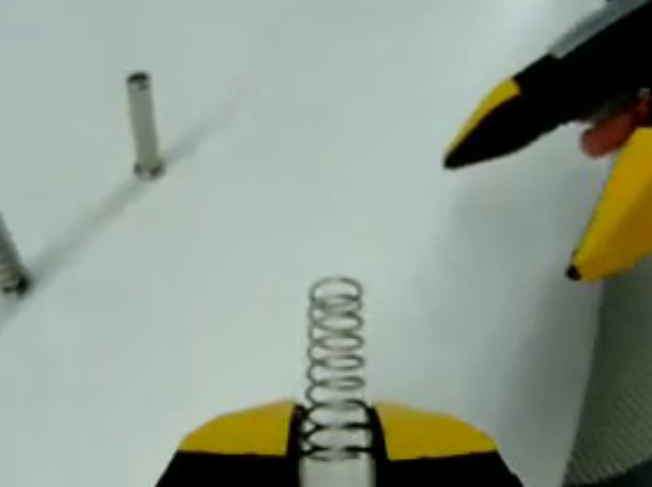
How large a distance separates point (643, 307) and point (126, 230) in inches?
10.80

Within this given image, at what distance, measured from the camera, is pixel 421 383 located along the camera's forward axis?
19.3 centimetres

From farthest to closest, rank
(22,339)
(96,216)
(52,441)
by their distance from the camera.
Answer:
(96,216) > (22,339) > (52,441)

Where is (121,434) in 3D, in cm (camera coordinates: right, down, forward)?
(-7.4, 7.3, 16.2)

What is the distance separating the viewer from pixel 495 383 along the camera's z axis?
0.643ft

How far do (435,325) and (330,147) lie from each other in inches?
4.85

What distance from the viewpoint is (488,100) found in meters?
0.199

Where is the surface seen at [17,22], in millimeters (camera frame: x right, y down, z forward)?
(-274, -185, 339)

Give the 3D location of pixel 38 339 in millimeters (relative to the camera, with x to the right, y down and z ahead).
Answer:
(-118, 44, 178)

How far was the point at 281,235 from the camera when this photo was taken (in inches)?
9.20

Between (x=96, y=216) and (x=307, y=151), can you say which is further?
(x=307, y=151)

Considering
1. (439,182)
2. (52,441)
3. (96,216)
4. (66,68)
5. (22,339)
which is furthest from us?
(66,68)

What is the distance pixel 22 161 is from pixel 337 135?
0.188 meters

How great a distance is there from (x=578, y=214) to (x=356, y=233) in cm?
14.1

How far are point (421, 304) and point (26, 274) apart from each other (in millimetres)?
179

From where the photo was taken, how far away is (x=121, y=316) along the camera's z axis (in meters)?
0.193

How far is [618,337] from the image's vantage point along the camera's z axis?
0.741 ft

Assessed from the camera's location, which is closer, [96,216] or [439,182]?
[96,216]

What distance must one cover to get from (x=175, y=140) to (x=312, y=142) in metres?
0.079

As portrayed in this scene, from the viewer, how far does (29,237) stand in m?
0.208

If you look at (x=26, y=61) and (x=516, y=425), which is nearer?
(x=516, y=425)

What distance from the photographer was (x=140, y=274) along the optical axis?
208 mm

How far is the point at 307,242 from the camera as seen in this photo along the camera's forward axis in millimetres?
233
